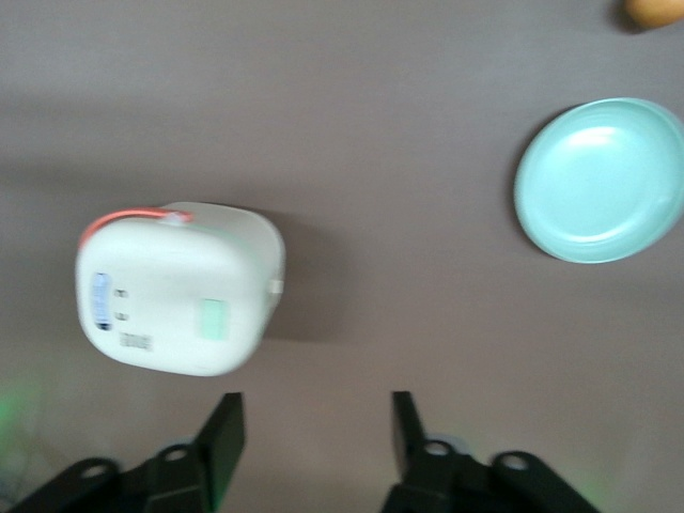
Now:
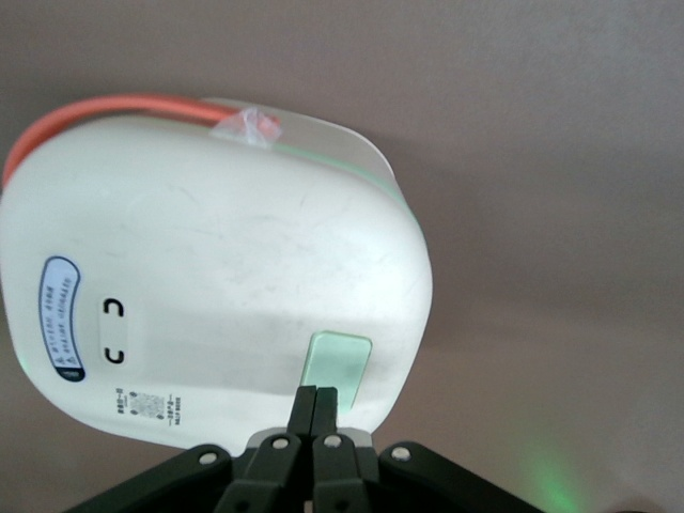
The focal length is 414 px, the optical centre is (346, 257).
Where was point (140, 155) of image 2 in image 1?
[130, 232]
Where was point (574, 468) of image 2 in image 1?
[454, 431]
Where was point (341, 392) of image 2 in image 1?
[219, 330]
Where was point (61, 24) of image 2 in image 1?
[108, 171]
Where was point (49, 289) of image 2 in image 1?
[96, 287]
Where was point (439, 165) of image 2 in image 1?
[308, 224]
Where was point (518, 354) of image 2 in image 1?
[387, 341]
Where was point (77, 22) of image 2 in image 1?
[116, 170]
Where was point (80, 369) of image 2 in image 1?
[108, 324]
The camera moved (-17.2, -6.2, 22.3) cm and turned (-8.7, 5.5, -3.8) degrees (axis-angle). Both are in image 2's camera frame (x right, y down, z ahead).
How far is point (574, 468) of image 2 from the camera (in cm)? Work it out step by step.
In image 1: (454, 431)
Lens distortion: small
Corrected for the turn = (454, 431) rotated by (8.7, -5.5, 3.8) degrees = (399, 363)
Parallax in x = 399 - 574 = -175 px
Pixels from centre = 399 - 346 = 53 px
Depth = (focal length * move right - pixels from centre * move ahead) / parallax = (414 * (-17.2) - 53 * 22.3) / (-175) = (-7120.8 - 1181.9) / (-175) = -8302.7 / (-175) = 47.4 cm
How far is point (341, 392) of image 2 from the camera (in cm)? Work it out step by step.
In image 1: (219, 330)
Lens distortion: small
Corrected for the turn = (219, 330) rotated by (8.7, -5.5, 3.8) degrees = (174, 258)
Parallax in x = 174 - 341 = -167 px
Pixels from centre = 174 - 346 = -172 px
Depth = (focal length * move right - pixels from centre * move ahead) / parallax = (414 * (-17.2) - (-172) * 22.3) / (-167) = (-7120.8 - (-3835.6)) / (-167) = -3285.2 / (-167) = 19.7 cm
